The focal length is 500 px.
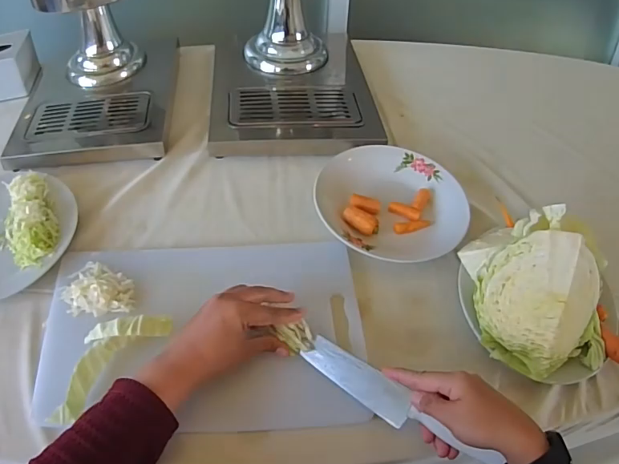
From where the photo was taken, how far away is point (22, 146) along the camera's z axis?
0.65 m

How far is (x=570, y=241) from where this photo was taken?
1.542 feet

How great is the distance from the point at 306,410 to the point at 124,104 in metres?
0.54

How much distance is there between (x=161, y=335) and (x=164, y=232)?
16.4 cm

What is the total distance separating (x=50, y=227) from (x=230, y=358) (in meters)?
0.30

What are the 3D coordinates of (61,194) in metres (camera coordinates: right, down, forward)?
(-0.333, -0.051, 0.606)

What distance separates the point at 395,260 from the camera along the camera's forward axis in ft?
1.93

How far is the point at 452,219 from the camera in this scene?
625 millimetres

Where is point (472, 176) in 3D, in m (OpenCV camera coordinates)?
(0.252, -0.083, 0.726)

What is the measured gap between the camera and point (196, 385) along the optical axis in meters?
0.44

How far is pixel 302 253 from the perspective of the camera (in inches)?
23.73

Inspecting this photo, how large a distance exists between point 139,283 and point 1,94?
21.21 inches

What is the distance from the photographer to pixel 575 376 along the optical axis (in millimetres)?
499

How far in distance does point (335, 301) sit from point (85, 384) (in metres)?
0.28

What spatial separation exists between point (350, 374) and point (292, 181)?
30.0cm

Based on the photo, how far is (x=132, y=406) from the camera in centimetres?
38.5

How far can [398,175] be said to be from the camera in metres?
0.68

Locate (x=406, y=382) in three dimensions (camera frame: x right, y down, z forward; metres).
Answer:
(0.094, 0.141, 0.447)
